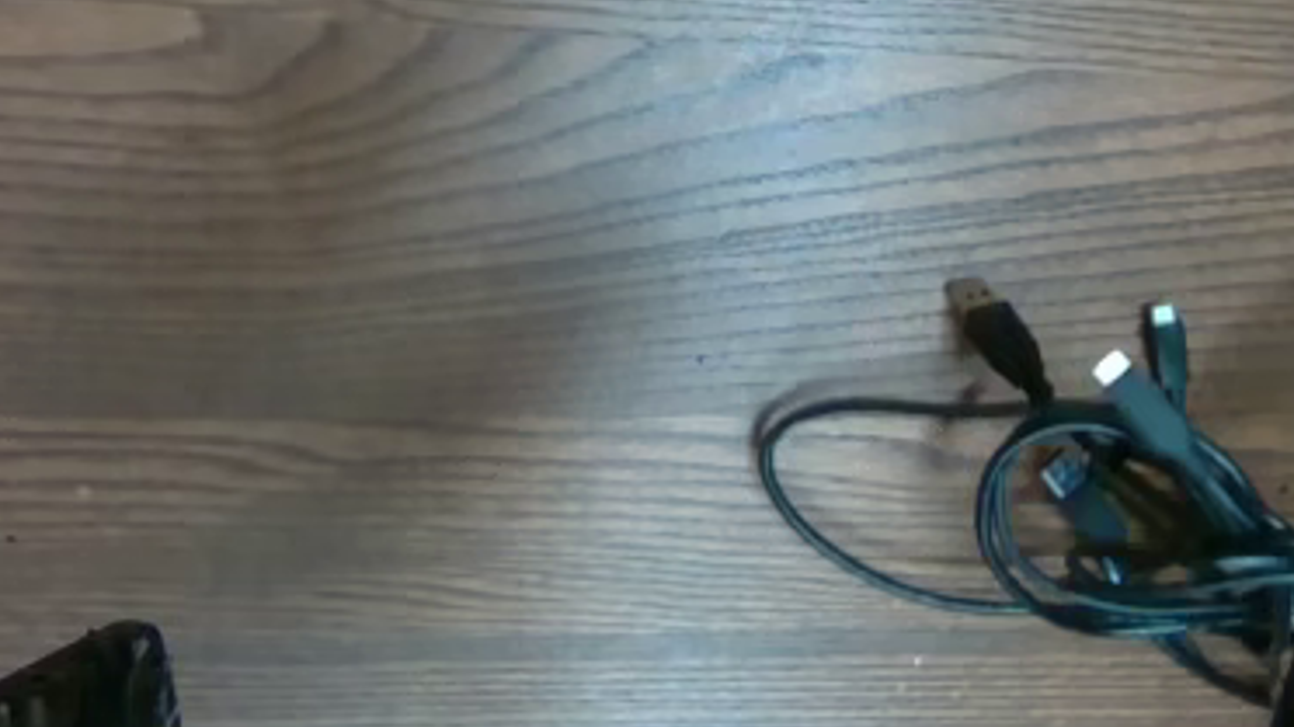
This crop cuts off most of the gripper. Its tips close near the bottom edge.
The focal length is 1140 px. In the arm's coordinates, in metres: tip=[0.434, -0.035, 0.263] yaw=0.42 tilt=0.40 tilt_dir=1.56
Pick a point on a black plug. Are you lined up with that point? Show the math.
Black plug: pixel (993, 325)
Spot straight below the gripper: (592, 318)
Error right in the image ≈ 0.133 m
Error up in the image ≈ -0.002 m
Image right, in the arm's axes = (cos(yaw), sin(yaw)) = (cos(0.42), sin(0.42)) = (0.913, 0.408)
Image up, in the arm's axes = (-sin(yaw), cos(yaw)) = (-0.408, 0.913)
Move = error right × image right + error up × image up = 0.133 × (0.913, 0.408) + (-0.002) × (-0.408, 0.913) = (0.122, 0.052) m
Goal = tip + move = (0.434, -0.035) + (0.122, 0.052) = (0.556, 0.017) m
Length of the move = √(0.122² + 0.052²) = 0.133 m
Lined up (within 0.02 m)? 0.133 ≥ 0.02, so no
